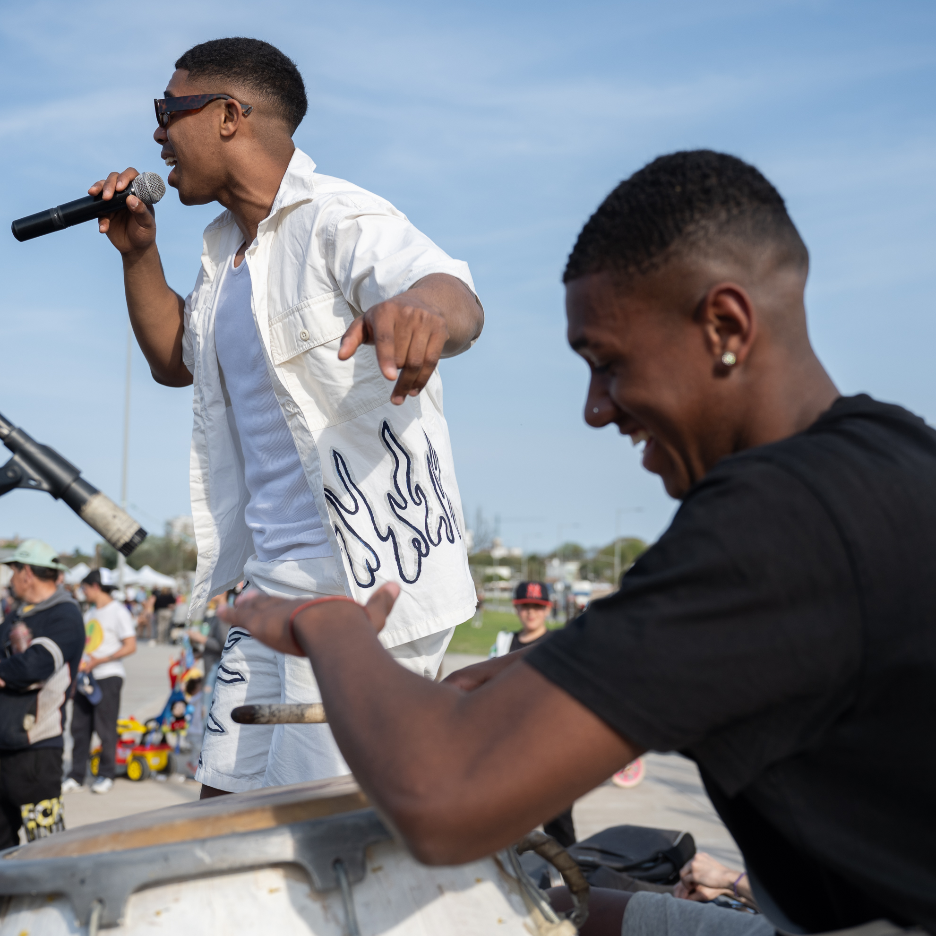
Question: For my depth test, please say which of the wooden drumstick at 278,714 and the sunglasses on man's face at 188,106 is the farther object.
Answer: sunglasses on man's face

